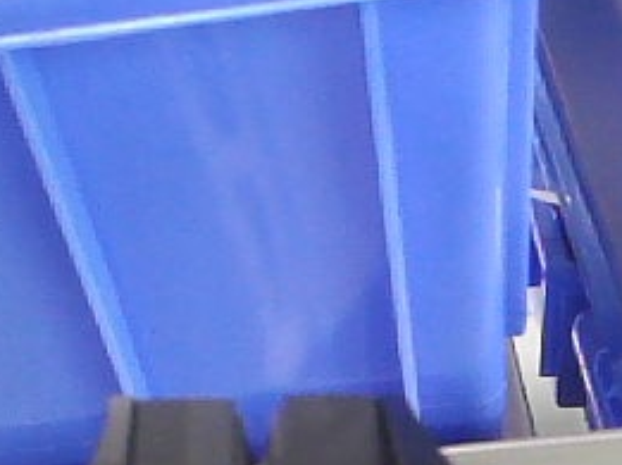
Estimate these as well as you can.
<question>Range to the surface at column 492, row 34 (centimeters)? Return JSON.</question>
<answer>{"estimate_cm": 21.9}</answer>
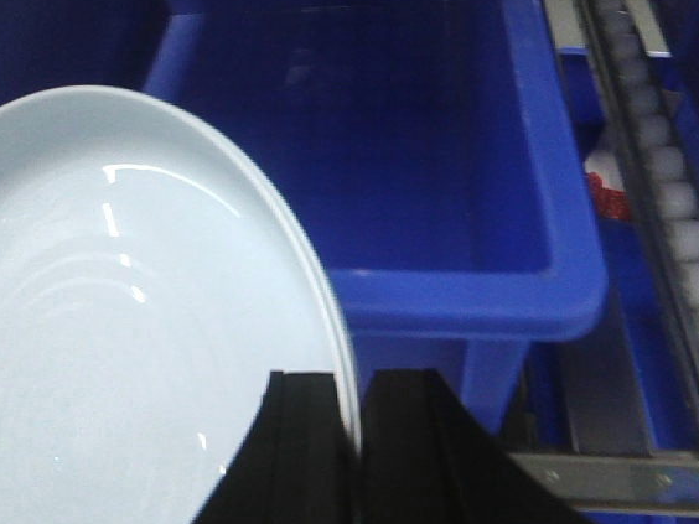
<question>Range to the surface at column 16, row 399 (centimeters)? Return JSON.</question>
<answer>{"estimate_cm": 17.0}</answer>
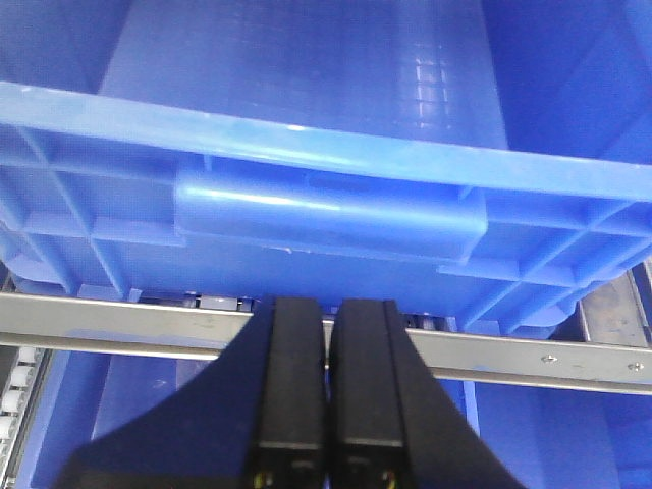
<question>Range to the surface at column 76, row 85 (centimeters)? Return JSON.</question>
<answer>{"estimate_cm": 33.4}</answer>
